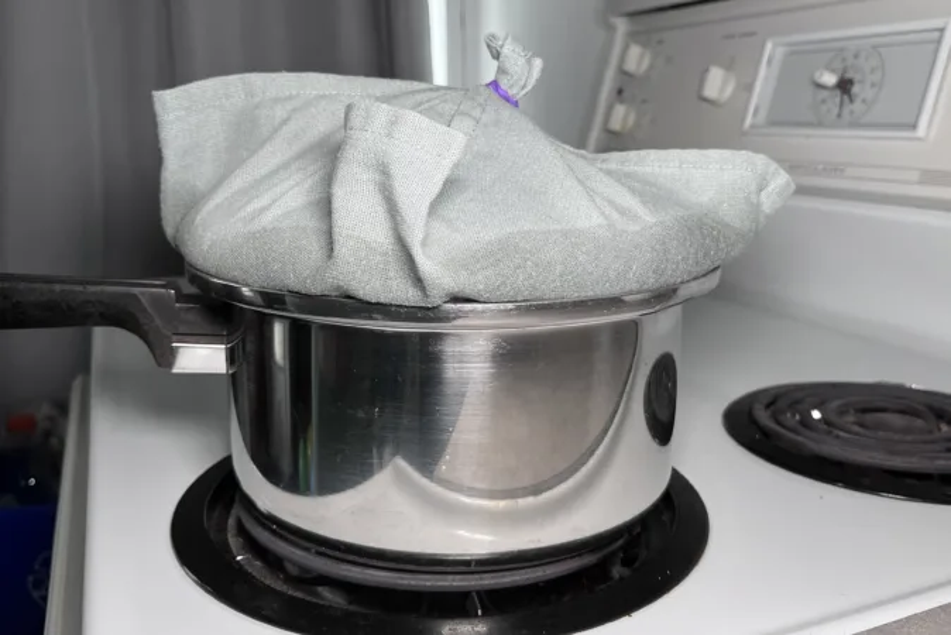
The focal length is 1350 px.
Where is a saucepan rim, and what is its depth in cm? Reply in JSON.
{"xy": [453, 308], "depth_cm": 58.1}
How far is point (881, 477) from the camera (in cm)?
73.4
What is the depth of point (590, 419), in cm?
63.1
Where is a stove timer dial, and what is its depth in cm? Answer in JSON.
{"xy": [847, 86], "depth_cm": 97.2}
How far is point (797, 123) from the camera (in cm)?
101.6
